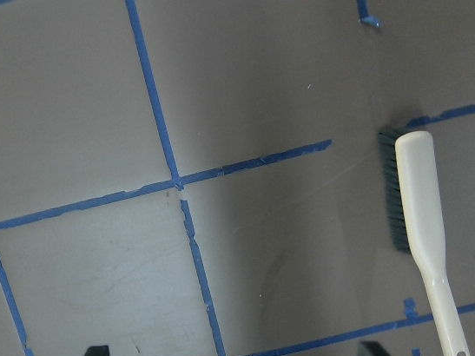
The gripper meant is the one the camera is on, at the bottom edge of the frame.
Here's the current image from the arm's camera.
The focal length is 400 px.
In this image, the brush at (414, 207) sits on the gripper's right.
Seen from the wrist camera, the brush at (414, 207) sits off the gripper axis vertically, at 3.0 centimeters up.
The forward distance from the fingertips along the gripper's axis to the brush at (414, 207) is 26.9 centimeters.
